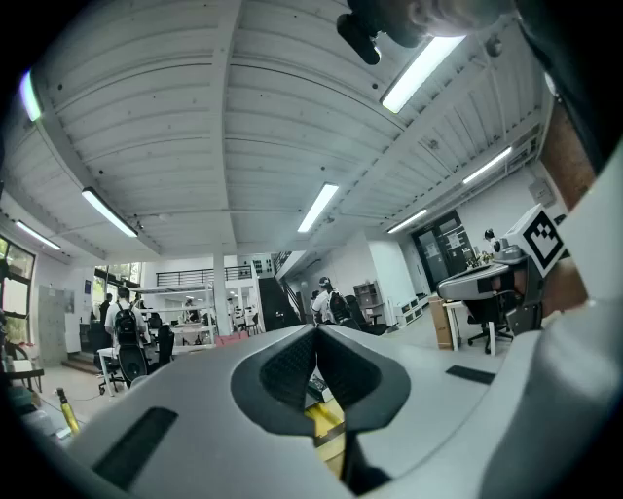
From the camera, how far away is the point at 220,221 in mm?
2521

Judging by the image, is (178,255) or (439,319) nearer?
(439,319)

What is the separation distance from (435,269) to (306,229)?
4889mm

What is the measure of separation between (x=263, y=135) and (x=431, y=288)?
20.770 feet

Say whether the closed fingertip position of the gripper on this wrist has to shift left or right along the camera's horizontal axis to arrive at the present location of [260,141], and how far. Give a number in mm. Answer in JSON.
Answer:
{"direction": "left", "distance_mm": 587}

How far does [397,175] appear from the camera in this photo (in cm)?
224.7

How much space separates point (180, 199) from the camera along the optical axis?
1707 millimetres

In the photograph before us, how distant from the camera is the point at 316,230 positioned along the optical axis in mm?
3787

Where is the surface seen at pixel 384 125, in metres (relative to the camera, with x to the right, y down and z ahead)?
(0.853, -1.509, 1.323)

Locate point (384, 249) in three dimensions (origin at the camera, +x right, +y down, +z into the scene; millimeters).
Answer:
(2153, -92, 4150)

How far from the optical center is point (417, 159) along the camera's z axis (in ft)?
6.146

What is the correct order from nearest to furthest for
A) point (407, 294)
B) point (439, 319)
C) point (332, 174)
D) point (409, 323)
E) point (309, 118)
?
point (309, 118) < point (439, 319) < point (332, 174) < point (409, 323) < point (407, 294)

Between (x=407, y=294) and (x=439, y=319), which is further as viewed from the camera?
(x=407, y=294)

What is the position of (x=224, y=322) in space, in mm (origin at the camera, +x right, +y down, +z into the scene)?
(-1906, 1507, 2712)

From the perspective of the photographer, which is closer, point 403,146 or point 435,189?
point 403,146

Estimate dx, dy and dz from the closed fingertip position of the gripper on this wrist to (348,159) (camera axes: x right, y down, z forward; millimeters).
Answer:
(489, -1341, 1704)

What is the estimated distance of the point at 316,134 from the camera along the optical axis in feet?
4.598

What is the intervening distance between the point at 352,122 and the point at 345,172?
78.8cm

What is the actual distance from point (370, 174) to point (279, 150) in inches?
55.50

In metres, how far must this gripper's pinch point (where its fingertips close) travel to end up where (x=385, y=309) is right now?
4.152

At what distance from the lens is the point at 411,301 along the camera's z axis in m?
3.488

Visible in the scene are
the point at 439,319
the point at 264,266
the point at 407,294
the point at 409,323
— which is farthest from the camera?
the point at 264,266

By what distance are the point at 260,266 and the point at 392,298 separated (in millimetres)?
6433

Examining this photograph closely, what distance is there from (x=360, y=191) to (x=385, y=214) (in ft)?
5.857

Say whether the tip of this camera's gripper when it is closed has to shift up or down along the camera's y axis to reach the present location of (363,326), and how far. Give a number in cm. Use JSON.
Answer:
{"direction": "down", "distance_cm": 142.3}

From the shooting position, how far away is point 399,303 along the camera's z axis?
3.632 meters

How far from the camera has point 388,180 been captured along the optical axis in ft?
7.746
